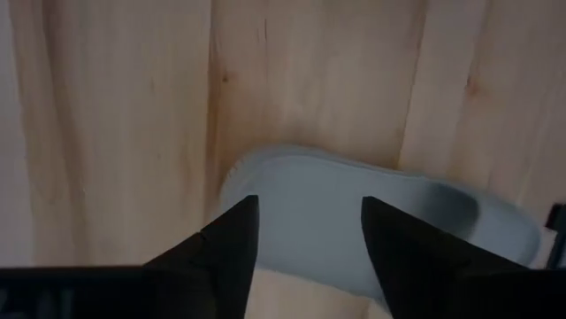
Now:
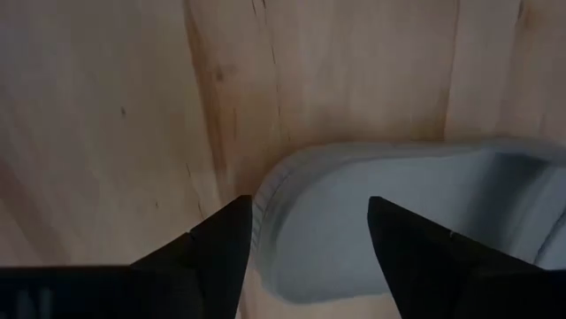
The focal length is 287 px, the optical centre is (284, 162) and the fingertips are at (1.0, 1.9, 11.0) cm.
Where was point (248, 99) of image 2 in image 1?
[242, 101]
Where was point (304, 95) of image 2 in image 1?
[285, 106]
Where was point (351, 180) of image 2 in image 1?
[309, 178]
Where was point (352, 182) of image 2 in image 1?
[310, 180]
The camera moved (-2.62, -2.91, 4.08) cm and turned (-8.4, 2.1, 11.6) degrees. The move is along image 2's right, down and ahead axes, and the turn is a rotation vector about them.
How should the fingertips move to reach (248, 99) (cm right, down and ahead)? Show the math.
In image 1: (242, 101)
Lens distortion: small
Without the rotation = (242, 101) rotated by (8.4, -2.1, -11.6) degrees = (213, 66)
Disparity in x = 213 - 248 = -35 px
Pixels from centre = 213 - 284 = -71 px
Depth = (focal length * move right - pixels from centre * move ahead) / disparity = (287 * (-2.62) - (-71) * 4.08) / (-35) = (-751.94 - (-289.68)) / (-35) = -462.26 / (-35) = 13.2 cm
Right of the camera = (x - centre x) * depth / focal length = (248 - 284) * 13.2 / 287 = -1.7 cm
Down from the camera = (y - centre y) * depth / focal length = (99 - 162) * 13.2 / 287 = -2.9 cm
Offset = (right, down, depth) - fingertips = (-1.7, -2.9, 13.2) - (1.0, 1.9, 11.0) = (-2.7, -4.8, 2.2) cm
Would the fingertips close on that exact spot? no
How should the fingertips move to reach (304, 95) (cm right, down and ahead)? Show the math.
In image 1: (285, 106)
Lens distortion: small
Without the rotation = (285, 106) rotated by (8.4, -2.1, -11.6) degrees = (258, 63)
Disparity in x = 258 - 304 = -46 px
Pixels from centre = 258 - 284 = -26 px
Depth = (focal length * move right - pixels from centre * move ahead) / disparity = (287 * (-2.62) - (-26) * 4.08) / (-46) = (-751.94 - (-106.08)) / (-46) = -645.86 / (-46) = 14.0 cm
Right of the camera = (x - centre x) * depth / focal length = (304 - 284) * 14.0 / 287 = 1.0 cm
Down from the camera = (y - centre y) * depth / focal length = (95 - 162) * 14.0 / 287 = -3.3 cm
Offset = (right, down, depth) - fingertips = (1.0, -3.3, 14.0) - (1.0, 1.9, 11.0) = (0.0, -5.2, 3.0) cm
Would the fingertips close on that exact spot? no
